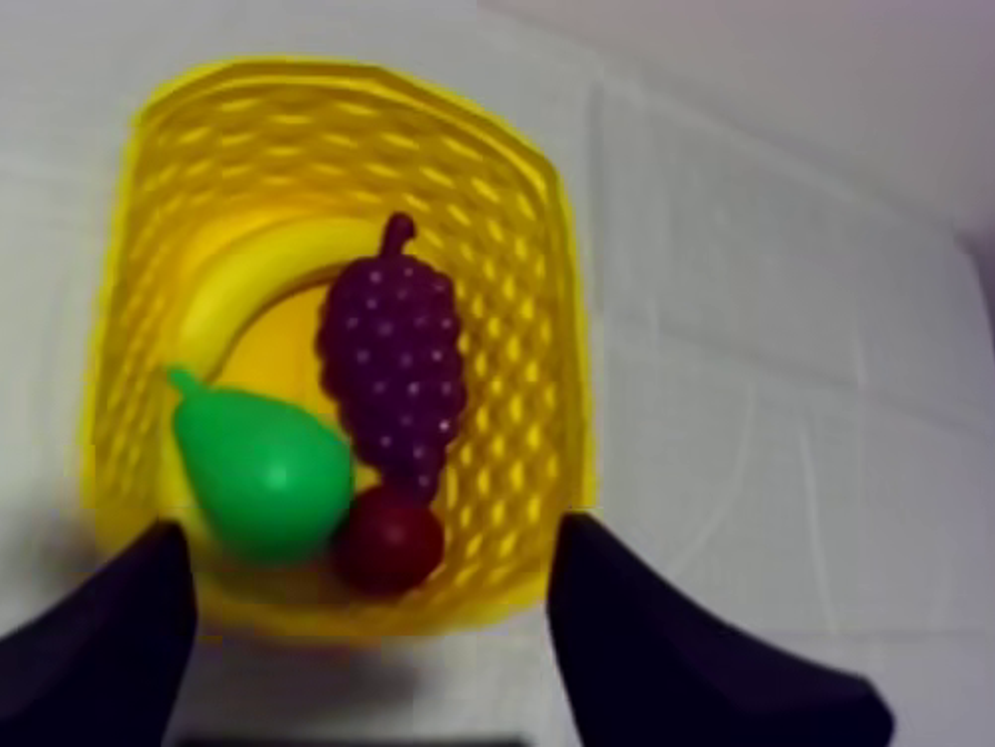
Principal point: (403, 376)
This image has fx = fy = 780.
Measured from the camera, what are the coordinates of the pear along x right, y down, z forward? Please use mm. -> (-46, 28, 258)
